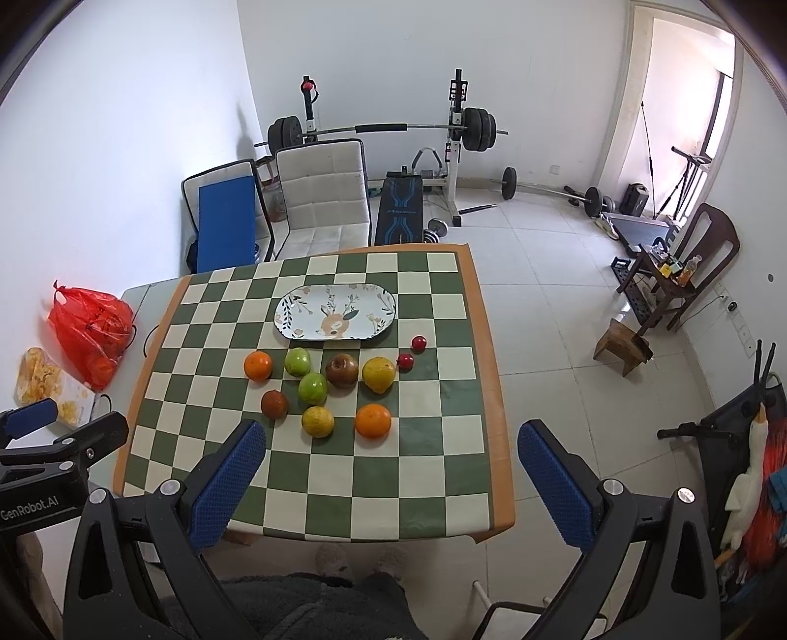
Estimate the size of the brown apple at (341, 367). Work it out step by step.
Actual span ≈ 6.3 cm
Opposite edges: (341, 353), (341, 387)
Span in the image = 387 - 353 = 34 px
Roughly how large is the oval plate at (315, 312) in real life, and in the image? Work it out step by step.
Actual span ≈ 28.1 cm
Opposite edges: (275, 314), (395, 310)
Span in the image = √((395 - 275)² + (314 - 310)²) = 120 px
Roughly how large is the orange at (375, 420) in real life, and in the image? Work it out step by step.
Actual span ≈ 6.5 cm
Opposite edges: (354, 420), (391, 420)
Span in the image = 391 - 354 = 37 px
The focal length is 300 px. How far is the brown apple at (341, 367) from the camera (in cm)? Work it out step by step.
Depth = focal length × actual span / span in the image = 300 × 6.3 / 34 = 55.6 cm
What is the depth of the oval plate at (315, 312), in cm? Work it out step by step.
Depth = focal length × actual span / span in the image = 300 × 28.1 / 120 = 70.2 cm
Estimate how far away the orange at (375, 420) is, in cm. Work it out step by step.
Depth = focal length × actual span / span in the image = 300 × 6.5 / 37 = 52.7 cm
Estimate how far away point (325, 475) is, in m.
0.491
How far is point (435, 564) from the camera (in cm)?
91.0
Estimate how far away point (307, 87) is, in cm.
142.0
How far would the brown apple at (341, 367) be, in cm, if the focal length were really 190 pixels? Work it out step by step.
Depth = focal length × actual span / span in the image = 190 × 6.3 / 34 = 35.2 cm
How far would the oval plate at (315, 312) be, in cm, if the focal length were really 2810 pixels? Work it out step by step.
Depth = focal length × actual span / span in the image = 2810 × 28.1 / 120 = 658.0 cm
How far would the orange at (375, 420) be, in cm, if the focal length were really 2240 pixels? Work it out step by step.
Depth = focal length × actual span / span in the image = 2240 × 6.5 / 37 = 393.5 cm
